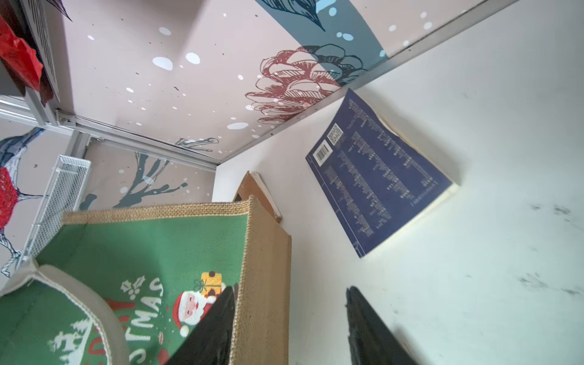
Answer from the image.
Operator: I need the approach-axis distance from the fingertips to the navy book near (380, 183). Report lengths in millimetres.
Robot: 162 mm
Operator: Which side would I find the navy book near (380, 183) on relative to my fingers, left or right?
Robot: right
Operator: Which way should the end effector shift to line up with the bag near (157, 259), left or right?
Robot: left
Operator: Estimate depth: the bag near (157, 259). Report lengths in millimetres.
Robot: 216 mm
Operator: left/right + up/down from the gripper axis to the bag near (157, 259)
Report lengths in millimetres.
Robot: left by 142 mm, then down by 78 mm
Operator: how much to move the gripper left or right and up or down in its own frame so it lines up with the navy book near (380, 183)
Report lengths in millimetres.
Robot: right by 109 mm, then down by 27 mm
